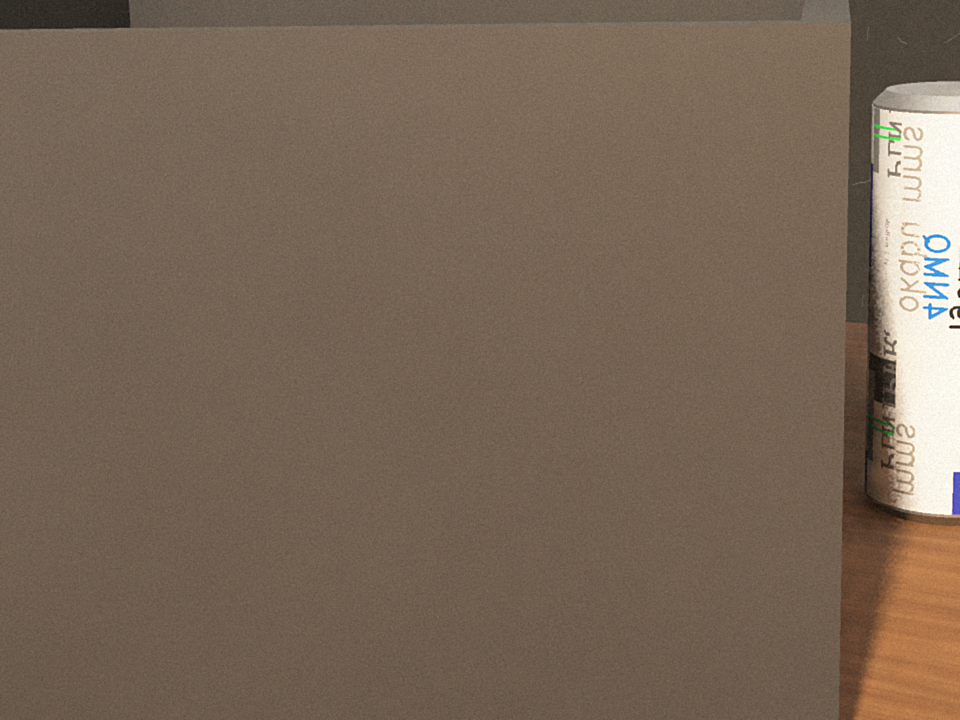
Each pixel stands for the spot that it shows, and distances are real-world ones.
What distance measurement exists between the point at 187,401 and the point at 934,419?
265 millimetres

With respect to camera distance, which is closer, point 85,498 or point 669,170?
point 669,170

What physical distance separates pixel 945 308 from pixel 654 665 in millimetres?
208

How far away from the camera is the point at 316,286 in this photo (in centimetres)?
45.9

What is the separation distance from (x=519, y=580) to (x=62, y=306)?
12.1 centimetres

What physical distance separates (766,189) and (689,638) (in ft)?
0.34

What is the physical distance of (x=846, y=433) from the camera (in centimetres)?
75.4

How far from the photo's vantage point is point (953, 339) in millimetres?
628

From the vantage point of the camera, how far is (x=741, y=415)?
449 millimetres

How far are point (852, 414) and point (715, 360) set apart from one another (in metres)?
0.34

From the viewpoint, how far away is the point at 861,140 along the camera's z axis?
125.5 centimetres

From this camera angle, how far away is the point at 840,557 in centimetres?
45.3

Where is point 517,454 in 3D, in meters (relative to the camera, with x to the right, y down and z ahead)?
(0.008, 0.021, 0.460)

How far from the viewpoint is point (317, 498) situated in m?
0.47

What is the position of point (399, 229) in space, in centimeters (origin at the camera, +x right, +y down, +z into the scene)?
(-1.8, -2.9, 45.2)

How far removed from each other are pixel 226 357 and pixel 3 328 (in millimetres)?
53

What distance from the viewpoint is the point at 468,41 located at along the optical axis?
0.44m

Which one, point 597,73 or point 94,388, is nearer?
point 597,73

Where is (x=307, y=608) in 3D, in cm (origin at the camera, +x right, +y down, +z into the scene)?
(-4.0, 5.7, 47.7)

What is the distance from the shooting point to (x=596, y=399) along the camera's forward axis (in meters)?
0.45
